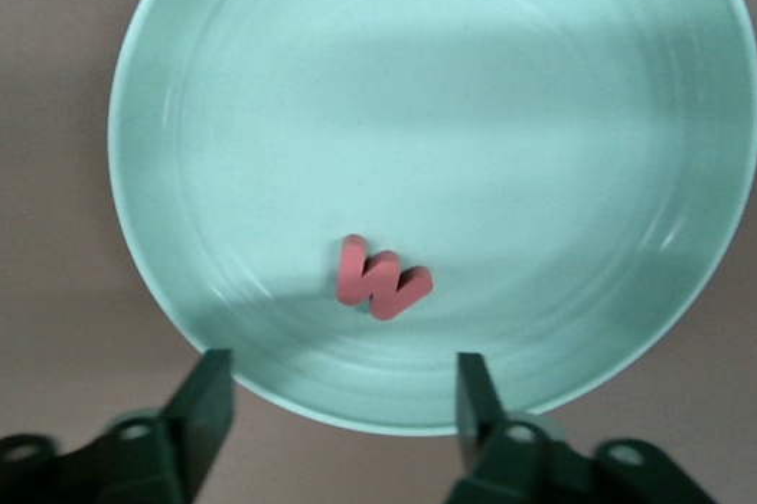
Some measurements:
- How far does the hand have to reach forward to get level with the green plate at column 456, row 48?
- ~2.6 cm
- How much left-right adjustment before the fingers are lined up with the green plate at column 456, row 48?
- Right: 3.4 cm
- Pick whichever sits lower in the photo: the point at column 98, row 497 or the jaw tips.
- The point at column 98, row 497
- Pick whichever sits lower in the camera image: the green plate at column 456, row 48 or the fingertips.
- The fingertips
